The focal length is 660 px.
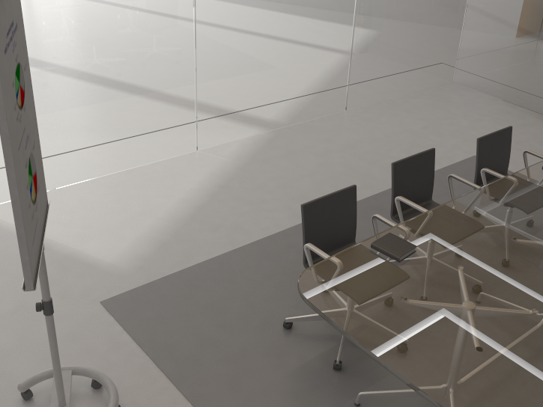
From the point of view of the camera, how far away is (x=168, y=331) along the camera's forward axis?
391 cm

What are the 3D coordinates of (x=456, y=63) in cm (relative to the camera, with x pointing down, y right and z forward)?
(-173, 227, 801)

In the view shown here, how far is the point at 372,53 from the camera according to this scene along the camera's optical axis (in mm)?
6993

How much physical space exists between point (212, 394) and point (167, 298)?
0.87 m

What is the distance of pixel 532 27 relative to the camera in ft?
23.2

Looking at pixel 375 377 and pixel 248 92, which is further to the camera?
pixel 248 92

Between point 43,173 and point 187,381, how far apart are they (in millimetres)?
1343

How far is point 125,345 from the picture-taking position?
12.5ft

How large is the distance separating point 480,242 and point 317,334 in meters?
1.10

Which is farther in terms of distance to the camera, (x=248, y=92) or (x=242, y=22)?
(x=248, y=92)

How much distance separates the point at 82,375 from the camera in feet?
11.5

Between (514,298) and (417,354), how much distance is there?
26.6 inches

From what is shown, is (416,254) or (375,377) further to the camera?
(375,377)

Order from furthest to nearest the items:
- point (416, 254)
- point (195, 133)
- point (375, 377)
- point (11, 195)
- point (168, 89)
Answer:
point (195, 133), point (168, 89), point (375, 377), point (416, 254), point (11, 195)

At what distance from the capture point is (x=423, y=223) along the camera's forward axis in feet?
12.1

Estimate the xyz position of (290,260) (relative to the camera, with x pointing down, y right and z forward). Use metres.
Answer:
(0.39, 0.14, 4.59)

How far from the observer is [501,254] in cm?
343

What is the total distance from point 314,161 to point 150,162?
4.73 ft

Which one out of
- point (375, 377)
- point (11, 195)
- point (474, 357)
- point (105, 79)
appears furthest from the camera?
point (105, 79)

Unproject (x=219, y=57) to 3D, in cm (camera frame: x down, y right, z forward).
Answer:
(-127, -45, 579)

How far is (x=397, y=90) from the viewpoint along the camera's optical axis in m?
7.51

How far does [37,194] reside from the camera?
2.78 meters

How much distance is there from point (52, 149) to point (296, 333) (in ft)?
8.23
